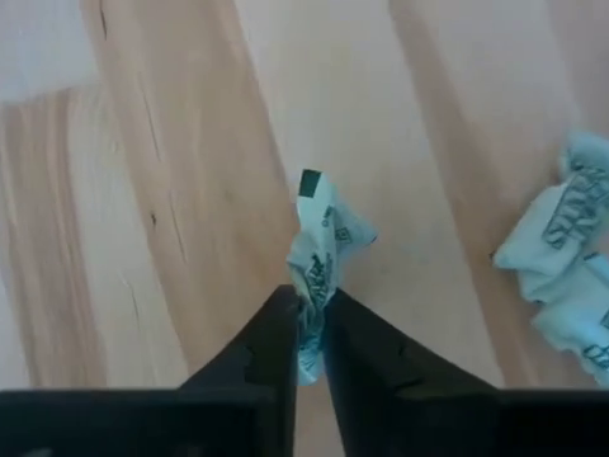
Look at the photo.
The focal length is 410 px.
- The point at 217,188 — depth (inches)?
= 4.6
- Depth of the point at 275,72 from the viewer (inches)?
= 4.7
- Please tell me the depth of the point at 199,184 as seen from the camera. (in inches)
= 4.6
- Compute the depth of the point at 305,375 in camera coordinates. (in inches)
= 4.3
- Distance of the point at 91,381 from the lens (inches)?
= 4.4
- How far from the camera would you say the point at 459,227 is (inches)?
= 4.8
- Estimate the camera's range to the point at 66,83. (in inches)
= 4.5
